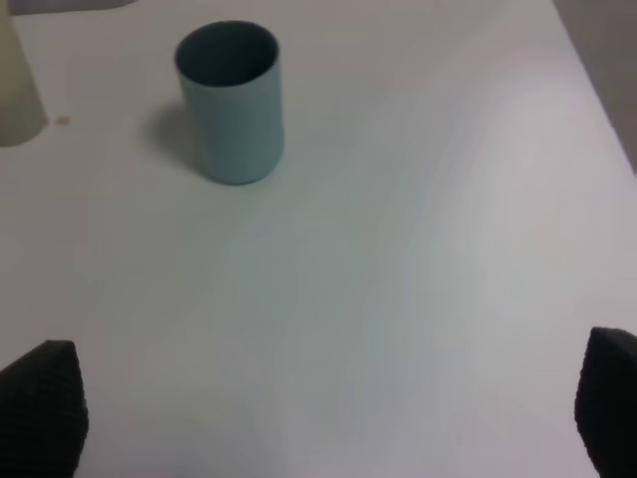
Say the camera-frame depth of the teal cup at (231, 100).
Roughly 15.0 inches.
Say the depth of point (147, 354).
Roughly 14.6 inches.
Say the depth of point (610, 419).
Roughly 4.4 inches.
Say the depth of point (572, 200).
Roughly 17.2 inches.
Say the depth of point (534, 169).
Roughly 18.1 inches.
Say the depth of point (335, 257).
Roughly 16.2 inches.
